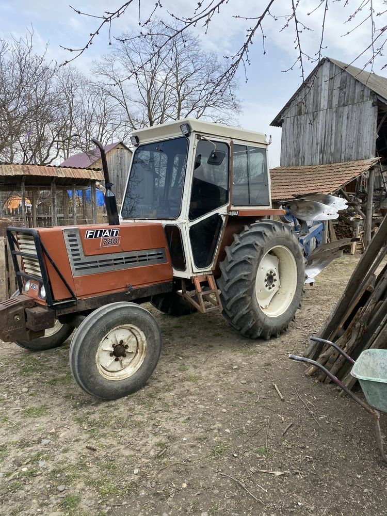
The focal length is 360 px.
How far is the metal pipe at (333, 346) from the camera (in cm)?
275.6
